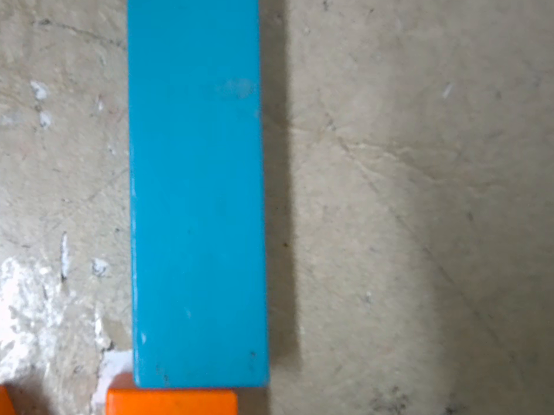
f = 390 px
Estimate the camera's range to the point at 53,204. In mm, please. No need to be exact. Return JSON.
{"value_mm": 91}
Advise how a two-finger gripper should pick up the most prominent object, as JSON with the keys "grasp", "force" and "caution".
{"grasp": "close the fingers on the two long sides, near the middle of its length", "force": "moderate", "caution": "avoid bumping the item at its lower end"}
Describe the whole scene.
A long blue rectangular block lies on a worn, beige surface marked with scratches, creases and whitish patches. Bright orange pieces are partly visible at the bottom edge, one by the end of the block and another in the left corner. The block casts a soft shadow along its right side.
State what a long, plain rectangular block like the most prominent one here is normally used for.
A block like this is normally used for stacking or building, often as a toy.
